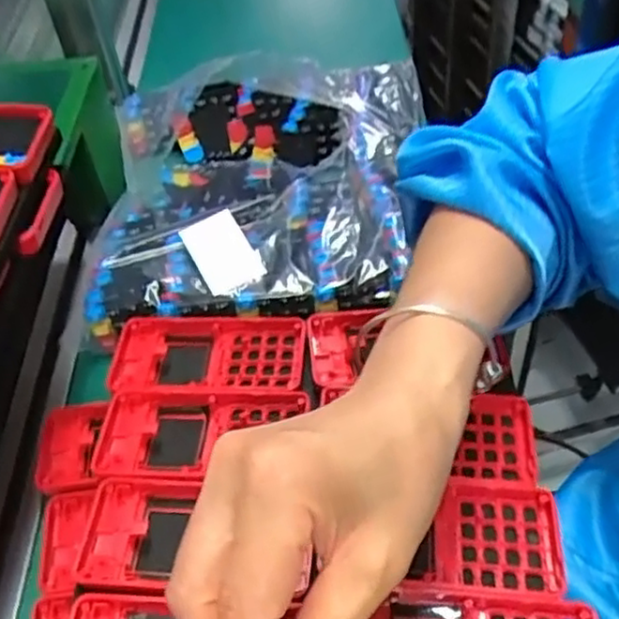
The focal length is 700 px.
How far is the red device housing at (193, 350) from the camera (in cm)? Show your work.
Edges: (112, 355), (304, 355)
True size ≈ 12.4 cm
Size in the image = 304 − 112 = 192 px
Depth = focal length × true size ÷ size in the image = 700 × 12.4 ÷ 192 = 45.2 cm
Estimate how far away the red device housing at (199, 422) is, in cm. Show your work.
Edges: (107, 410), (308, 410)
True size ≈ 11.8 cm
Size in the image = 308 − 107 = 201 px
Depth = focal length × true size ÷ size in the image = 700 × 11.8 ÷ 201 = 41.1 cm
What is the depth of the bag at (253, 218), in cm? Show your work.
Edges: (100, 250), (410, 250)
True size ≈ 26.2 cm
Size in the image = 410 − 100 = 310 px
Depth = focal length × true size ÷ size in the image = 700 × 26.2 ÷ 310 = 59.2 cm
